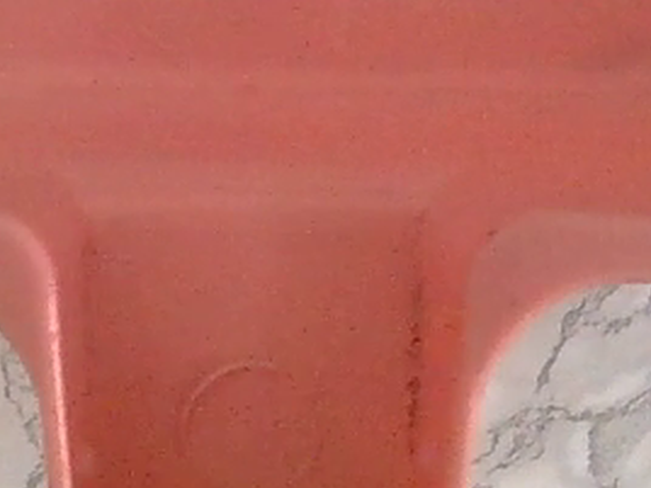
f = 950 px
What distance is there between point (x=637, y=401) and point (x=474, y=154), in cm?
Around 8.9 cm.

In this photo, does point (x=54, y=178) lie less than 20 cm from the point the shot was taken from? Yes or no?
yes

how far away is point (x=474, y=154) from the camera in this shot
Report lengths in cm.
Close to 6.9 cm.

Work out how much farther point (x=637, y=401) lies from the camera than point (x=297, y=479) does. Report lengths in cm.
By about 8.3 cm.

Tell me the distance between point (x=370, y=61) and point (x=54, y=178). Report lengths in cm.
Approximately 3.3 cm.

